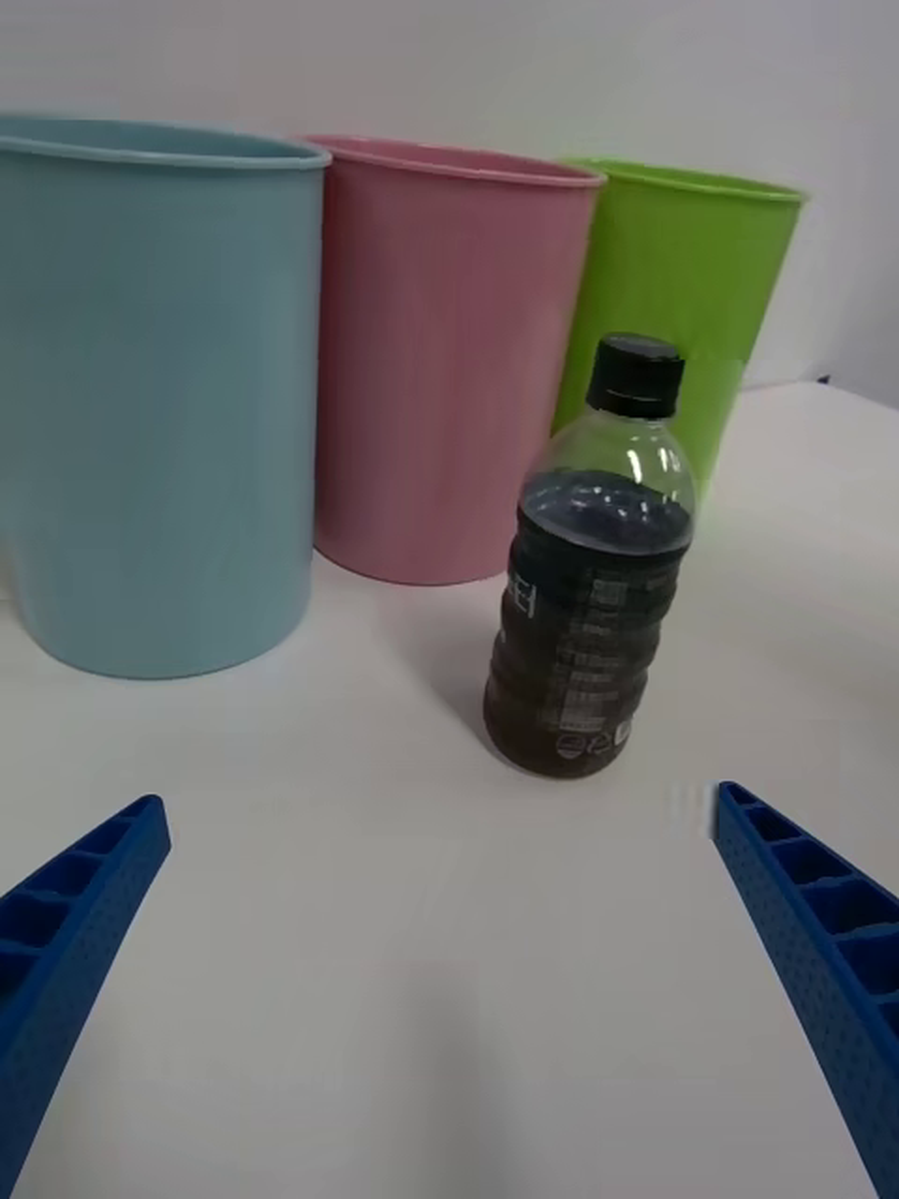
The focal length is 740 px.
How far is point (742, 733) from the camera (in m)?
0.362
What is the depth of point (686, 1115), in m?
0.212
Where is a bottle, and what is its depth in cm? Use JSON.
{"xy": [600, 544], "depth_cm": 26.1}
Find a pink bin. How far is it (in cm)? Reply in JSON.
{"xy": [448, 313], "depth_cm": 35.6}
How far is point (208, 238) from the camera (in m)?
0.255
